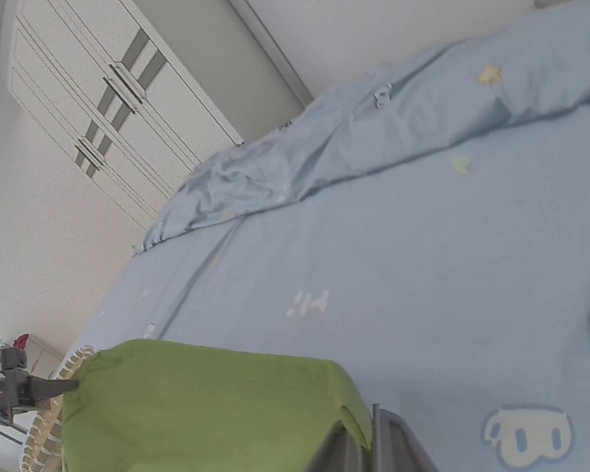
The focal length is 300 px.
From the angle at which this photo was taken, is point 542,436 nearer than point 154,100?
Yes

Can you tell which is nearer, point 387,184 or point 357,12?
point 387,184

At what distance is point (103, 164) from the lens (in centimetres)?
187.1

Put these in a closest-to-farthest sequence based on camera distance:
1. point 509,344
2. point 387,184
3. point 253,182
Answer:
point 509,344
point 387,184
point 253,182

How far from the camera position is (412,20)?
1041mm

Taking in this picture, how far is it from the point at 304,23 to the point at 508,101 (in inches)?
51.57

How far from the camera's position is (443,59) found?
419mm

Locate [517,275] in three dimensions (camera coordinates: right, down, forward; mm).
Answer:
(155, 25, 171)

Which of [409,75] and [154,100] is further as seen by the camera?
[154,100]

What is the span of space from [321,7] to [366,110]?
1094 millimetres

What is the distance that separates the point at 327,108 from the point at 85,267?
2.865m

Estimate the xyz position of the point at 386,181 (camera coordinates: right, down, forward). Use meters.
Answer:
(0.119, -0.073, 0.378)

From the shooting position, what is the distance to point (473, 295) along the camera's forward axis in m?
0.185

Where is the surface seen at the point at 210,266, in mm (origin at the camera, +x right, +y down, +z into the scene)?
(-157, 54, 548)

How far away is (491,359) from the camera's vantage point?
0.146 metres

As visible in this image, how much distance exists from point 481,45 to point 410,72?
126 millimetres

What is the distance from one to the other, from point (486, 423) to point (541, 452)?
0.035 meters

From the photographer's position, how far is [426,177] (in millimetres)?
329

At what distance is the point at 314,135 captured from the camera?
0.541 metres

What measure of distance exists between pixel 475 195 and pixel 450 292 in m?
0.116

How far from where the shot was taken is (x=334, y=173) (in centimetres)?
45.6

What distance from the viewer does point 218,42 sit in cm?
123.1

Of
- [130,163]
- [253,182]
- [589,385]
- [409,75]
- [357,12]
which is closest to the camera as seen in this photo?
[589,385]
